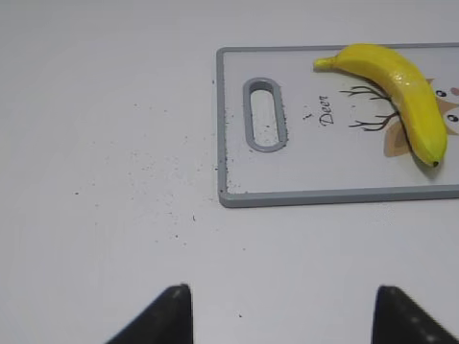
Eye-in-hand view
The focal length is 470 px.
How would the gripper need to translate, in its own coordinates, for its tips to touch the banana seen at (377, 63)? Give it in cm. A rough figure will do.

right 10 centimetres, up 3 centimetres, forward 40 centimetres

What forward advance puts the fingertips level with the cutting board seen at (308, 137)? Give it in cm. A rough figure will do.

~35 centimetres

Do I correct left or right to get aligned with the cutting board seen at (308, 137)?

right

